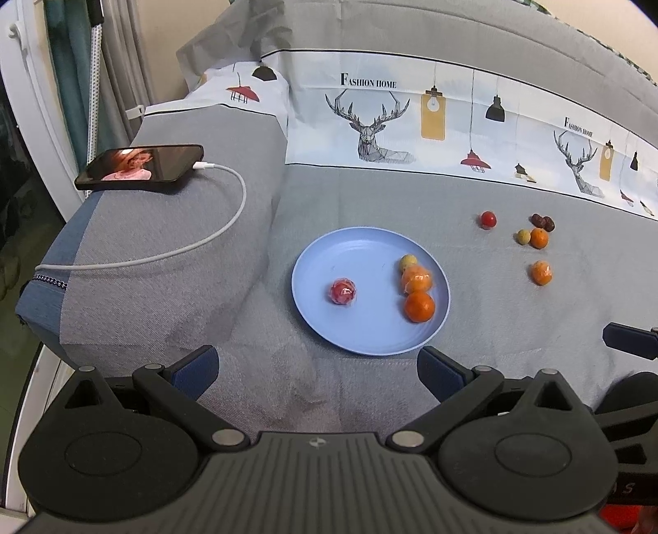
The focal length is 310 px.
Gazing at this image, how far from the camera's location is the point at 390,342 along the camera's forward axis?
343 mm

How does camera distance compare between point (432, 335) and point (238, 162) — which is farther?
point (238, 162)

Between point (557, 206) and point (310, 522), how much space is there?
30.03 inches

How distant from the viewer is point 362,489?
0.148 feet

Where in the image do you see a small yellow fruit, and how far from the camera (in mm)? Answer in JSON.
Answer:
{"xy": [408, 261], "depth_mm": 400}

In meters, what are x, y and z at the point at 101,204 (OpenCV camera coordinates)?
(-0.230, -0.073, 0.255)

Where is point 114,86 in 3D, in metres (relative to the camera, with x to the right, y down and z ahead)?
(-0.575, -0.523, 0.586)

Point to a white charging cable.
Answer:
(198, 243)

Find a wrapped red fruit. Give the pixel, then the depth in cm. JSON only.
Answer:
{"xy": [343, 291], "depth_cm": 36.2}

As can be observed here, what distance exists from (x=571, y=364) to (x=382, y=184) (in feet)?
1.481

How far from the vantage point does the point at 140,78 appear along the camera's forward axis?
2.259 feet

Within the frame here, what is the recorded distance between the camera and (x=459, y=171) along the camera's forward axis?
1.949 ft

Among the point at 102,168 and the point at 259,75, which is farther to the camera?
the point at 259,75

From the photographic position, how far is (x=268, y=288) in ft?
1.272

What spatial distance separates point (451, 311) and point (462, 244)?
0.141 meters

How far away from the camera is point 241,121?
417mm

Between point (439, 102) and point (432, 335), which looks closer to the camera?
point (432, 335)

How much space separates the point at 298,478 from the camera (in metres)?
0.048

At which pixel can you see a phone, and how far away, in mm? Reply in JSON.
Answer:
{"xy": [140, 168], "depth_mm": 283}

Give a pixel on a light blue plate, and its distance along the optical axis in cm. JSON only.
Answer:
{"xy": [362, 341], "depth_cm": 34.4}

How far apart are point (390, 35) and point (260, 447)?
0.742 meters

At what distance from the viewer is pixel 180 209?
274mm
